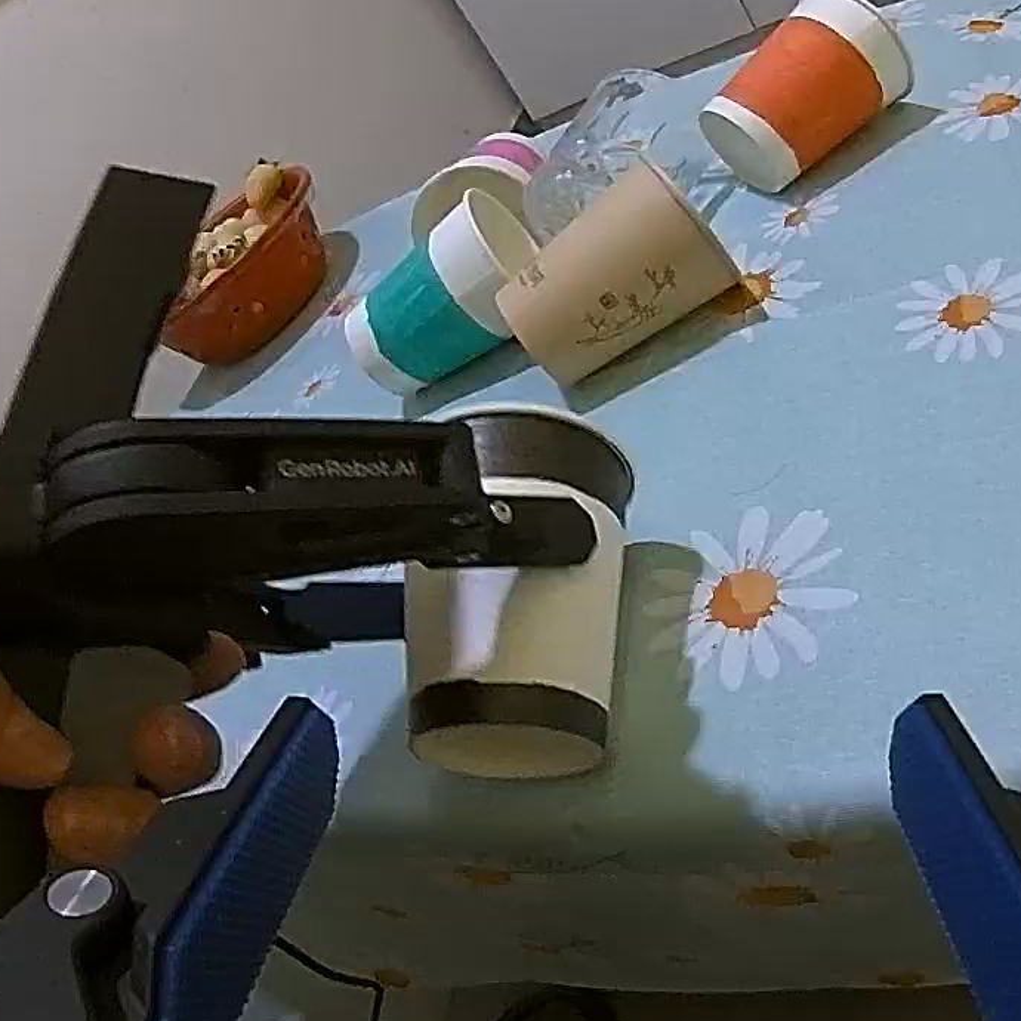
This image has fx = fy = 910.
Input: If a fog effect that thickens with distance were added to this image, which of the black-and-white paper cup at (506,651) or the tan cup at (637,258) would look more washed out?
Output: The tan cup
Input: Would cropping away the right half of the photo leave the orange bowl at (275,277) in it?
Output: Yes
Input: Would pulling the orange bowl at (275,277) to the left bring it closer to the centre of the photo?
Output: No
